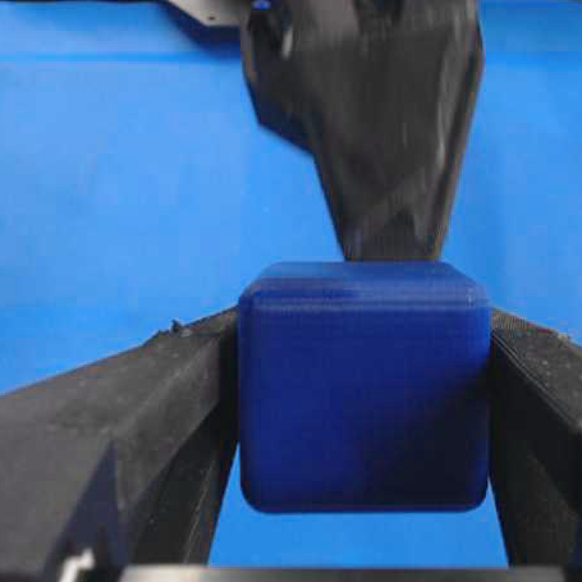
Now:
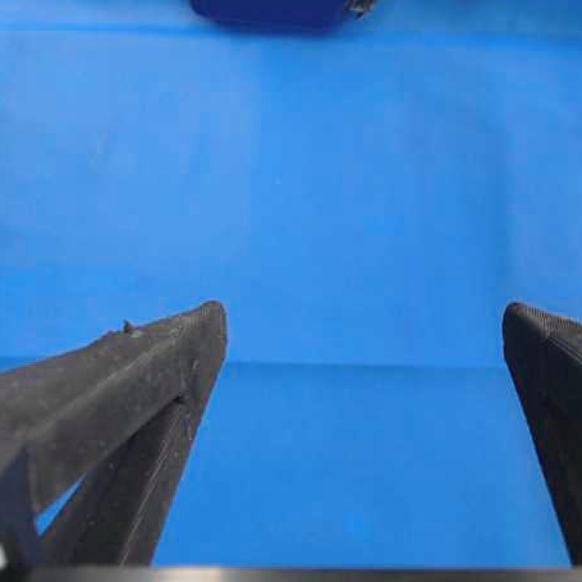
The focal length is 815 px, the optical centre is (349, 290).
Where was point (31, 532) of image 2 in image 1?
on the gripper
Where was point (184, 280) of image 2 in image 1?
[173, 311]
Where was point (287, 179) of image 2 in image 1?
[276, 204]
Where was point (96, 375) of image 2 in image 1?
on the gripper
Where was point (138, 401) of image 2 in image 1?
on the gripper
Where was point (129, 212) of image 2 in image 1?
[117, 242]
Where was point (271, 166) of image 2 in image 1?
[261, 191]
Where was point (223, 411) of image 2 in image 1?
hidden
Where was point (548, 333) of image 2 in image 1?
on the gripper
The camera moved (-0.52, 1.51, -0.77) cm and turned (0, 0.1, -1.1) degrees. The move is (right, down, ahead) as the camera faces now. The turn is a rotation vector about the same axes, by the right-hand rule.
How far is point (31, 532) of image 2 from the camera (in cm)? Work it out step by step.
In image 1: it moves with the camera, so can't triangulate
Depth ~ 9.1 cm
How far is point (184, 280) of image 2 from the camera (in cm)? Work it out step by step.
In image 1: (173, 311)
Lens distortion: small
Without the rotation = (173, 311) rotated by (0, -0.1, 1.1) degrees = (171, 308)
Shift in y = 308 - 280 = 28 px
Pixels from centre = 308 - 290 = 18 px
Depth = (focal length * move down - pixels from centre * move ahead) / shift = (815 * 1.51 - 18 * (-0.77)) / 28 = (1230.65 - (-13.86)) / 28 = 1244.51 / 28 = 44.4 cm
